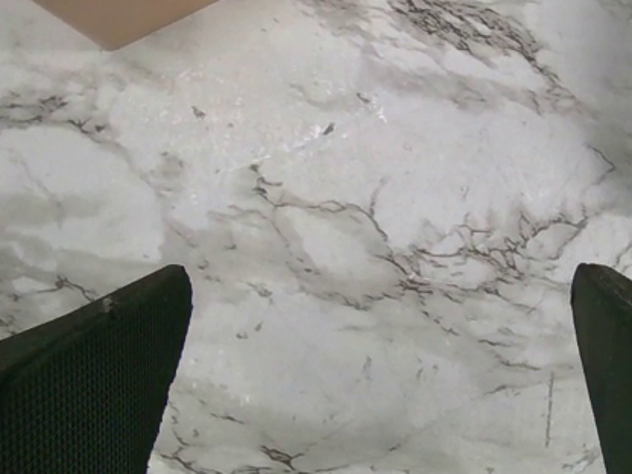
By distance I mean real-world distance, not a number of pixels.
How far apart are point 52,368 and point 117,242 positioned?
19.9cm

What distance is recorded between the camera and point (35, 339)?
0.346 feet

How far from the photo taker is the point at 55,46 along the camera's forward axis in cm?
28.9

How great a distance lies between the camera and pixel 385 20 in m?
0.28

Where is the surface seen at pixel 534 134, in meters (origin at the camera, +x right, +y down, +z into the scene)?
(0.096, -0.045, 0.280)

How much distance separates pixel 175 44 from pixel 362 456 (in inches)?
7.60

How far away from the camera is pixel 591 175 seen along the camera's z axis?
0.915ft

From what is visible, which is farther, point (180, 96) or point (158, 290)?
point (180, 96)

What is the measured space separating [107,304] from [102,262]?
0.18 metres

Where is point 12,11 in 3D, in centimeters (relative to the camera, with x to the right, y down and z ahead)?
(-12.5, -9.5, 28.9)

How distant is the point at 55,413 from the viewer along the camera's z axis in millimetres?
99

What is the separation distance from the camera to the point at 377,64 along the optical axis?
0.925ft

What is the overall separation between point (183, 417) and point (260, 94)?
0.459ft

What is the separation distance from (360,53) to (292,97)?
0.04 meters

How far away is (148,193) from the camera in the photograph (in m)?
0.29

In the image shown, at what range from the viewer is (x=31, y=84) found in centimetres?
29.0

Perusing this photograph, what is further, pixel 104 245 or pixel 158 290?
pixel 104 245

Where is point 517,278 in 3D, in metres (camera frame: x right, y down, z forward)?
(0.089, 0.018, 0.282)

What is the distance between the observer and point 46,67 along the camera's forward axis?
0.29m

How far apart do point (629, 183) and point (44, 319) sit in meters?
0.26

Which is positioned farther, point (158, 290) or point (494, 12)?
point (494, 12)
